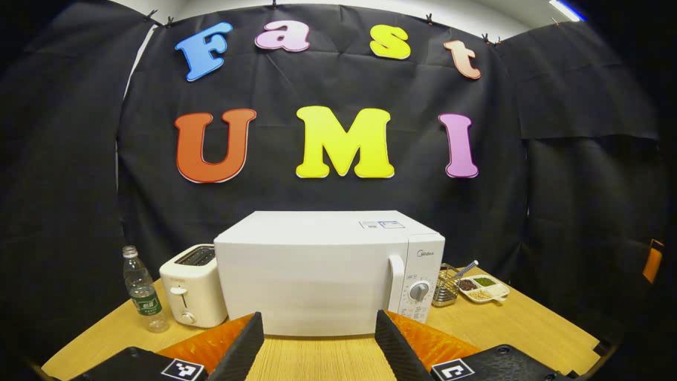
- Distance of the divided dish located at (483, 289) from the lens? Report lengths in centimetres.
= 52.8
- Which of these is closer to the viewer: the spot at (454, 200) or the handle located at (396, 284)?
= handle located at (396, 284)
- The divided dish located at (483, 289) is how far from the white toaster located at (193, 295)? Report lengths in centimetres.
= 72.2
